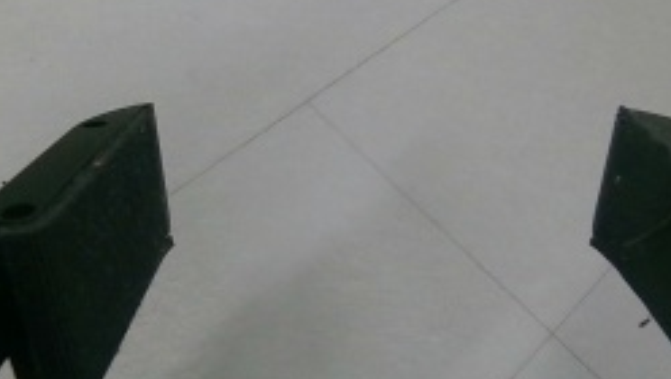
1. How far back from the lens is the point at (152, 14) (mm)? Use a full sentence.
The point at (152, 14) appears at a camera distance of 188 mm.
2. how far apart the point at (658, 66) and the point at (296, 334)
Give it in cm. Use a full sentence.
Measured point to point, the point at (658, 66) and the point at (296, 334) are 14.5 cm apart.
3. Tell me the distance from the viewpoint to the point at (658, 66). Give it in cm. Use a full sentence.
The camera sees the point at (658, 66) at a depth of 19.0 cm.
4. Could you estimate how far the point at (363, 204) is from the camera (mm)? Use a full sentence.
Relative to the camera, the point at (363, 204) sits at a depth of 161 mm.
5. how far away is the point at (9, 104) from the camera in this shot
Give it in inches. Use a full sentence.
Measured from the camera, the point at (9, 104) is 6.6 in away.
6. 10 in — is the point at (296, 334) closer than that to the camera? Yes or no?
yes
